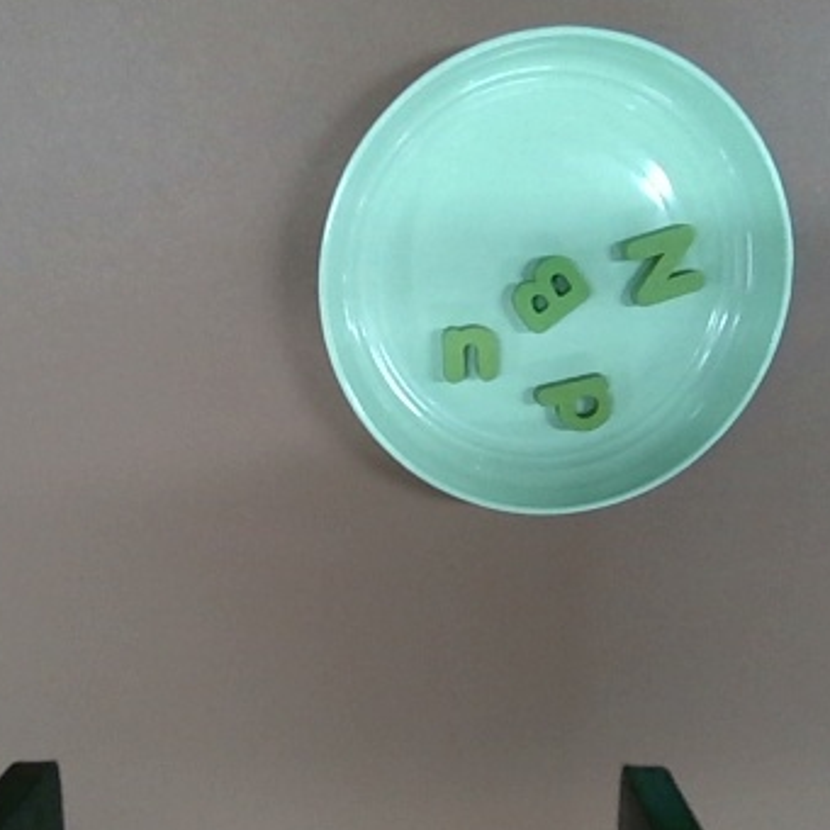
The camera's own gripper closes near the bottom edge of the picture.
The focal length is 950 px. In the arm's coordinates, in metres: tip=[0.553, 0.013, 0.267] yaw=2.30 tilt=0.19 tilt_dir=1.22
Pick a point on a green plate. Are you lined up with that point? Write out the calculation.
Green plate: at (466, 159)
Going straight down, the gripper lands at: (323, 449)
Error right in the image ≈ 0.065 m
Error up in the image ≈ 0.124 m
Image right, in the arm's axes = (cos(yaw), sin(yaw)) = (cos(2.30), sin(2.30)) = (-0.666, 0.746)
Image up, in the arm's axes = (-sin(yaw), cos(yaw)) = (-0.746, -0.666)
Move = error right * image right + error up * image up = 0.065 * (-0.666, 0.746) + 0.124 * (-0.746, -0.666) = (-0.136, -0.034) m
New position = tip + move = (0.553, 0.013) + (-0.136, -0.034) = (0.417, -0.021) m
Length of the move = sqrt((-0.136)^2 + (-0.034)^2) = 0.140 m
Lined up (within 0.02 m)? 0.140 >= 0.02, so no
